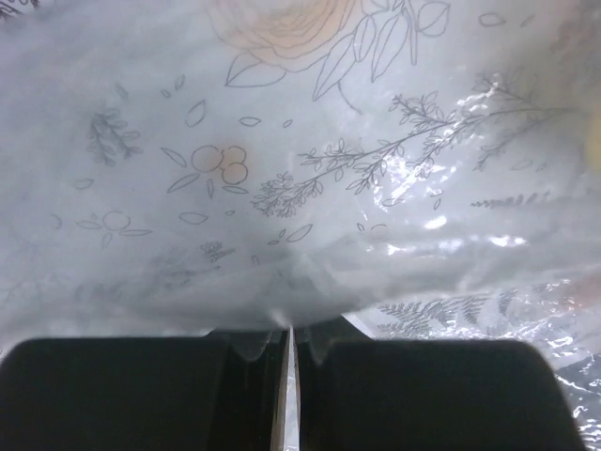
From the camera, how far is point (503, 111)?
11.8cm

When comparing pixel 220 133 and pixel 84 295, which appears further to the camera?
pixel 84 295

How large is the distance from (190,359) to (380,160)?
103 millimetres

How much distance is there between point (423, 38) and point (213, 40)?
56mm

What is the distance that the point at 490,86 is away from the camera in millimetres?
112

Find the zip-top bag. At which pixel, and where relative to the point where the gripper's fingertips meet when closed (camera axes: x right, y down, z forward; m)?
[441,225], offset (0.062, -0.019, -0.001)

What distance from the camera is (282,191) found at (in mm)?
122

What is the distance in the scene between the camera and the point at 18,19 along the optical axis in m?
0.078

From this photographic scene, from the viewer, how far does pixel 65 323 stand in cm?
14.3

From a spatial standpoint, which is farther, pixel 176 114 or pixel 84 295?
pixel 84 295

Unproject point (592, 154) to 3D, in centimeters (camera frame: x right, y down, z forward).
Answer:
(11.5, -2.9, 14.0)

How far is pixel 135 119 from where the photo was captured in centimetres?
9.7

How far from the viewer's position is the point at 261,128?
0.347 feet

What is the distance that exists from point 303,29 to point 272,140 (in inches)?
1.21

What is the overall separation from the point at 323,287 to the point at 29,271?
10.9 centimetres

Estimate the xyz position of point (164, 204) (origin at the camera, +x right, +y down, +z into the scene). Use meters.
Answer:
(-0.040, -0.008, 0.116)

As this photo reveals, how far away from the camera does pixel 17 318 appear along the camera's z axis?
0.446 ft

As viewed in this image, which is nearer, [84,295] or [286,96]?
[286,96]
